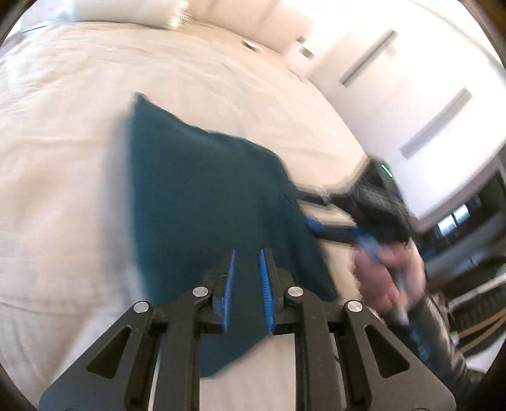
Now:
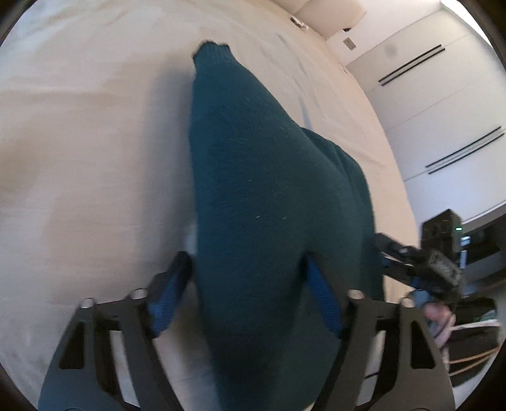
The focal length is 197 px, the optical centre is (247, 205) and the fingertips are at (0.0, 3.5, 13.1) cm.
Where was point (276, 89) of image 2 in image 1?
[212, 114]
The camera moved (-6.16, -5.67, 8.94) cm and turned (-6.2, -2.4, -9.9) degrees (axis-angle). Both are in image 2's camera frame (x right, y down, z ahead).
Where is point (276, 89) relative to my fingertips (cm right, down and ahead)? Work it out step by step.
Match in image 1: (212, 114)
Lens distortion: too large to triangulate
Depth by eye ≈ 25.7 cm
Right of the camera ≈ 4.3 cm
Down from the camera ≈ -17.4 cm
From the fingertips = (right, down, depth) - fingertips = (4.3, -17.4, 25.7) - (0.0, 3.5, 13.1) = (4.3, -20.9, 12.6) cm
Would closing now pinch that exact spot? no
